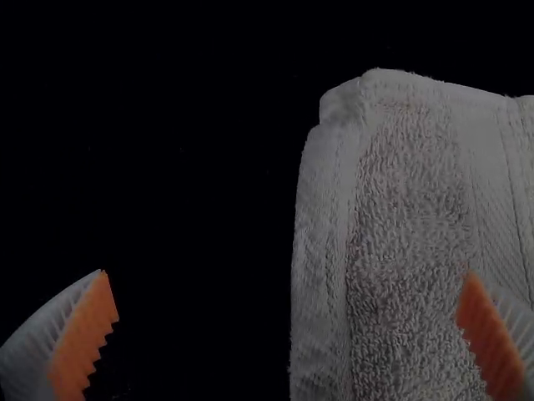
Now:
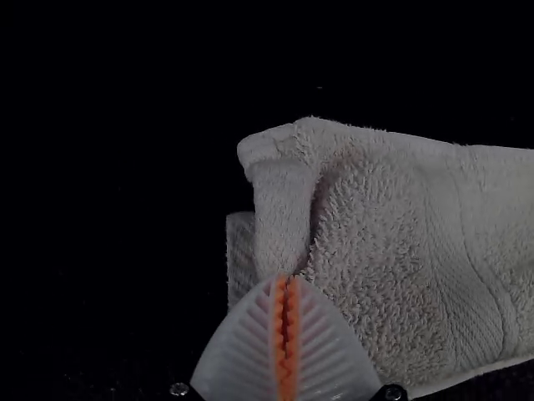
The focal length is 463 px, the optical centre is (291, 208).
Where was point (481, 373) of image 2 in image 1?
out of view
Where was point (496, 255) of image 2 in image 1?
out of view
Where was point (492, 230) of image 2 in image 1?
out of view
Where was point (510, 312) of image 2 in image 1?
out of view
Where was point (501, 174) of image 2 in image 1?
out of view
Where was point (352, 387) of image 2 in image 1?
out of view
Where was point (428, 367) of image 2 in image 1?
out of view
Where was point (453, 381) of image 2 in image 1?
out of view
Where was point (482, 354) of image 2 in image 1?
out of view
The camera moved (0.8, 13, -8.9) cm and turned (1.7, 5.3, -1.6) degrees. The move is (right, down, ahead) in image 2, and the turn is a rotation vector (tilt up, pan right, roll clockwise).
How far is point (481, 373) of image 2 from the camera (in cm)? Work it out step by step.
In image 1: out of view, so can't triangulate
Depth by eye ~ 14.5 cm
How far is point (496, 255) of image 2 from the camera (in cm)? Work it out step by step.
In image 1: out of view, so can't triangulate
Depth by eye ~ 15.6 cm
